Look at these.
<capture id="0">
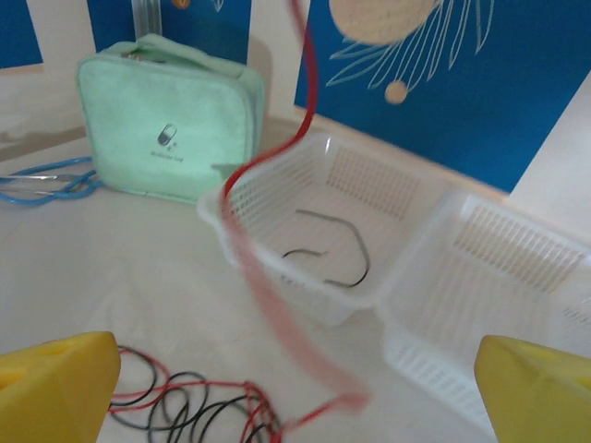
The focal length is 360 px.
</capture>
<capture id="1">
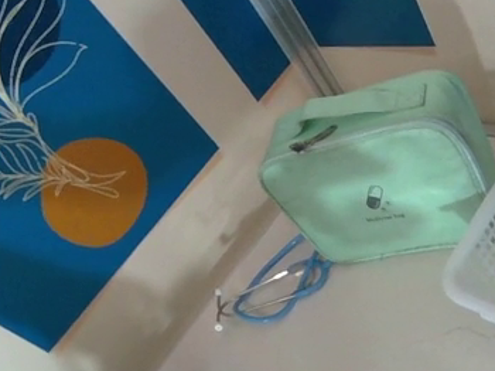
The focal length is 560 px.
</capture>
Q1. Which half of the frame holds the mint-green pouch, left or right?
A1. right

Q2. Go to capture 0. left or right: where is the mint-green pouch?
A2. left

